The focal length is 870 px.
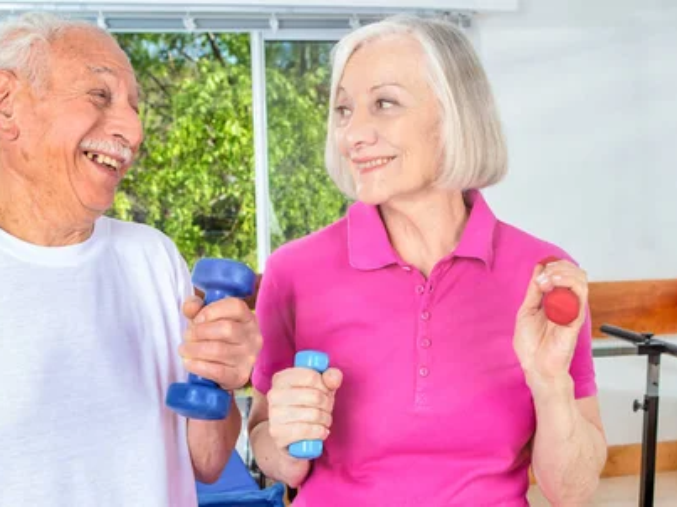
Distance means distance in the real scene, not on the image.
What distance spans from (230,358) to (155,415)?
0.53 ft

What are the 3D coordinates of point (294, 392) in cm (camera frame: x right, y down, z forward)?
(-6, 18, 115)

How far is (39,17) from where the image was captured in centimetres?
114

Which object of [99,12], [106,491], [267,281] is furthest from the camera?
[99,12]

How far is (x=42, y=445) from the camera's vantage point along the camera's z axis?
3.60 feet

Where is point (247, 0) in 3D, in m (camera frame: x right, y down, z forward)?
(-0.37, -1.03, 3.57)

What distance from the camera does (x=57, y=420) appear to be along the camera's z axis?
1107mm

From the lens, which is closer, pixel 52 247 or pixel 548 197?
pixel 52 247

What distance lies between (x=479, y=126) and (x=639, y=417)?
333 cm

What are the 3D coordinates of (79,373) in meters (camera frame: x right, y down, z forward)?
(-0.33, 0.15, 1.13)

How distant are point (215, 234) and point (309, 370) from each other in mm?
2980

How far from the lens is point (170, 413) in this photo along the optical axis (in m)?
1.21

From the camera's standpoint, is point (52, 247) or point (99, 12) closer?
point (52, 247)

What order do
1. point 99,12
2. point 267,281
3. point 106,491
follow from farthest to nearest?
point 99,12, point 267,281, point 106,491

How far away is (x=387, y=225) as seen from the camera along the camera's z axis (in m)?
1.39

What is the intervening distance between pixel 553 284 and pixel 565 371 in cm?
15

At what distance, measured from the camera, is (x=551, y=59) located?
394 centimetres

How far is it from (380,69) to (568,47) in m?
2.93

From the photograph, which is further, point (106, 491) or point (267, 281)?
point (267, 281)

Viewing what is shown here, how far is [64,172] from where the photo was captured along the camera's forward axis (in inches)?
44.1

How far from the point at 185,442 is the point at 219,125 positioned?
2.87 metres

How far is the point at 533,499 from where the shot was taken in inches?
96.5

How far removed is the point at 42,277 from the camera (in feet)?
3.69
